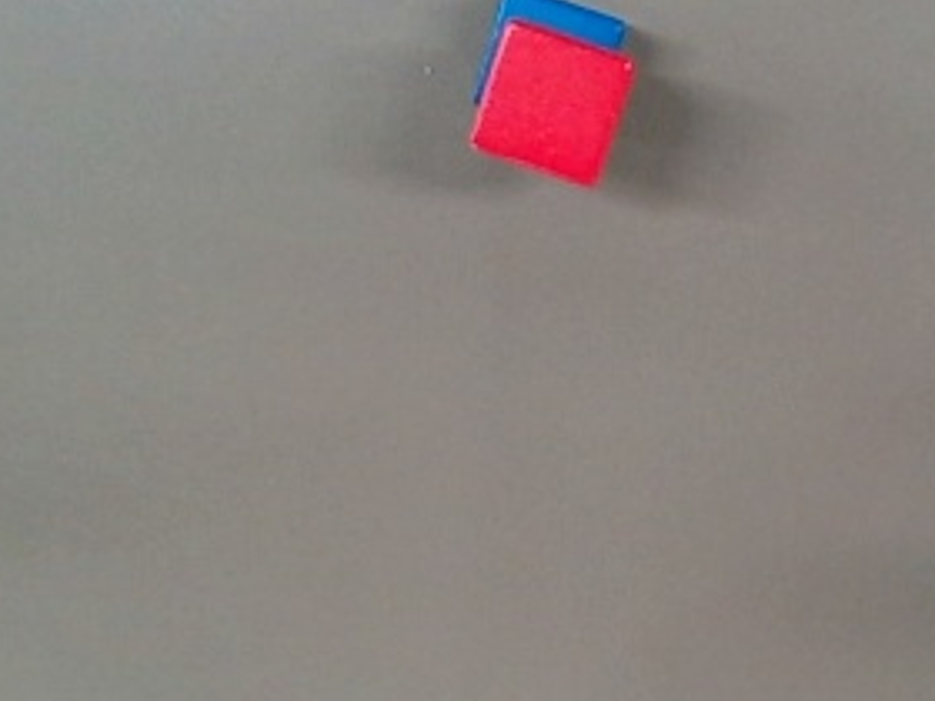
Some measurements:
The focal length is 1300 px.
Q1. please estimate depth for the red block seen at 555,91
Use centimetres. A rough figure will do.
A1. 47 cm

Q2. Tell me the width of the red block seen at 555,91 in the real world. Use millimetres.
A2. 49 mm

